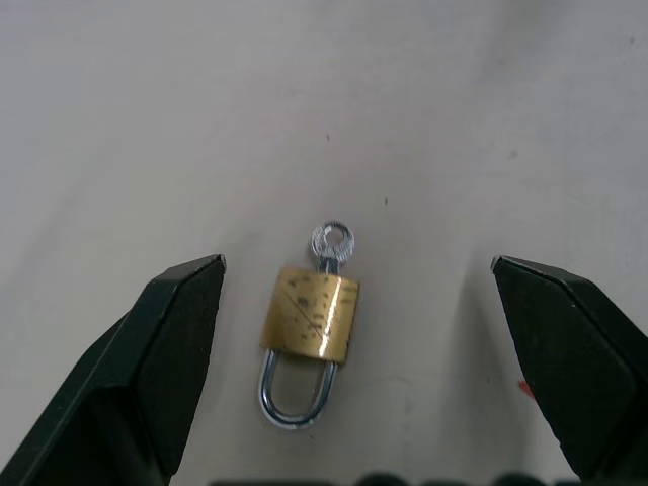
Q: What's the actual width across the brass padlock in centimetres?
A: 2 cm
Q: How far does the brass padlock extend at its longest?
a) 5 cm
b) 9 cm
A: a) 5 cm
